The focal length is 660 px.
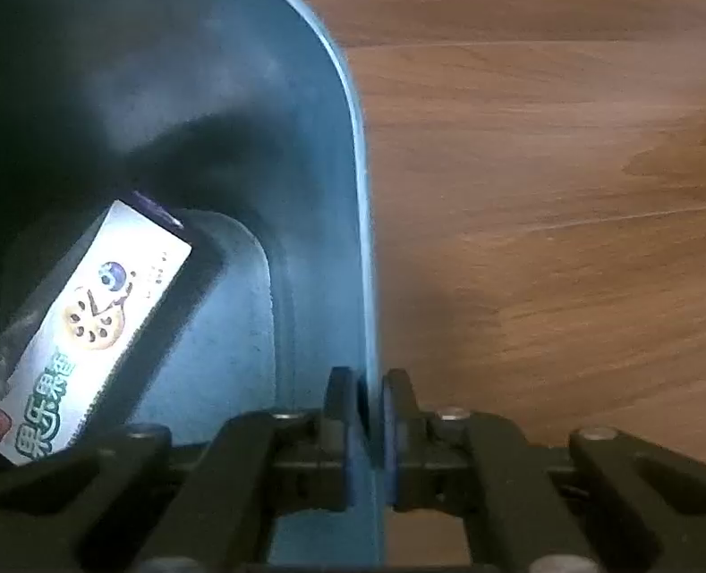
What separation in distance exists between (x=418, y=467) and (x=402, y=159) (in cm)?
33.6

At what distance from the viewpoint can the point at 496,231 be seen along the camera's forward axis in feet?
1.370

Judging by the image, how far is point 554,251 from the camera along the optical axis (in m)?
0.422

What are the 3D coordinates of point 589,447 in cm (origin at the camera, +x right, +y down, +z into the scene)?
(3.3, 2.3, 8.7)

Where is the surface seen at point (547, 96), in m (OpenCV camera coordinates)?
(0.135, -0.131, 0.429)

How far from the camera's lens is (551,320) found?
0.419 m

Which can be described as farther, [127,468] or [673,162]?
[673,162]

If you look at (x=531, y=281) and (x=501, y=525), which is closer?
(x=501, y=525)

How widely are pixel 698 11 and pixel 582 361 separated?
12.12 inches

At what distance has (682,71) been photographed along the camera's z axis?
0.449 meters

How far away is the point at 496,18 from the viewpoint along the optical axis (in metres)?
0.428

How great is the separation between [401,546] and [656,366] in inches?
8.46

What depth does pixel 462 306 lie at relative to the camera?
0.411 metres

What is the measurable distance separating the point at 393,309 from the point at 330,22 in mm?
192

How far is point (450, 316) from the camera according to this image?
1.344 ft

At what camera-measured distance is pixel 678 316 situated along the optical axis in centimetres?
43.4
